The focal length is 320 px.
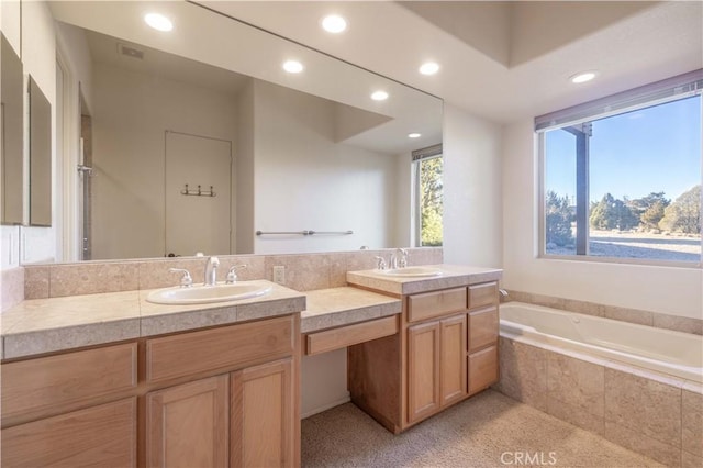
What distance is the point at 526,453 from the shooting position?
69.1 inches

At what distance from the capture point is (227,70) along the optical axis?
1.83 meters

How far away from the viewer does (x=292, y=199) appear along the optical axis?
2061 mm

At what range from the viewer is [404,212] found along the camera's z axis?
8.54 ft

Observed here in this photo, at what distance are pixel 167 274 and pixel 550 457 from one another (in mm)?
2272

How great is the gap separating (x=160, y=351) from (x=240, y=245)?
844mm

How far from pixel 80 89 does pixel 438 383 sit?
249cm

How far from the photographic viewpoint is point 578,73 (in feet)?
7.15

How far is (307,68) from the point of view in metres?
2.01

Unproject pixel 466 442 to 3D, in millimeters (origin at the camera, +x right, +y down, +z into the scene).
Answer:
(671, 1216, 1844)

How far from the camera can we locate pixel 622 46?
184 cm

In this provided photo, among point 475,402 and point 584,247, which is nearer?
point 475,402

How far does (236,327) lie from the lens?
121cm

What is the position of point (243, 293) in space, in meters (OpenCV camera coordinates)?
(-0.50, 0.27, 1.45)

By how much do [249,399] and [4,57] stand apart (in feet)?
4.68

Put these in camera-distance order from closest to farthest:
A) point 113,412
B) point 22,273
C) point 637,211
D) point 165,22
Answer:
point 113,412
point 22,273
point 165,22
point 637,211

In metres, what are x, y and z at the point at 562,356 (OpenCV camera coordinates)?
(1.39, 0.80, 2.07)

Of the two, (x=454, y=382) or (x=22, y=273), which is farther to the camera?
(x=454, y=382)

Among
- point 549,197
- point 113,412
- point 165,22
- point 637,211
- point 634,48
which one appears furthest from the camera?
point 549,197

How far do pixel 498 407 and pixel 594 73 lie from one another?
2.41m

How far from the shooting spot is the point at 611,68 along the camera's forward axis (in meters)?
2.11

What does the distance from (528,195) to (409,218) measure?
1.37 meters

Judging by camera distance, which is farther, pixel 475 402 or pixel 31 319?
pixel 475 402
